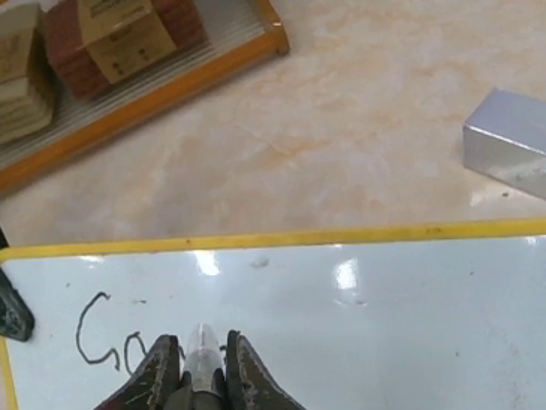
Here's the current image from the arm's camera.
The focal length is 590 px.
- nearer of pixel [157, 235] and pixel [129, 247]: Pixel [129, 247].
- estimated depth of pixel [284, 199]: 18.6 in.
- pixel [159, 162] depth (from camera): 21.3 in.
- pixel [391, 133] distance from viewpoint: 18.9 in.
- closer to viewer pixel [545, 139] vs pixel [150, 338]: Pixel [150, 338].
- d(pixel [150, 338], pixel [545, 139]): 10.8 in.
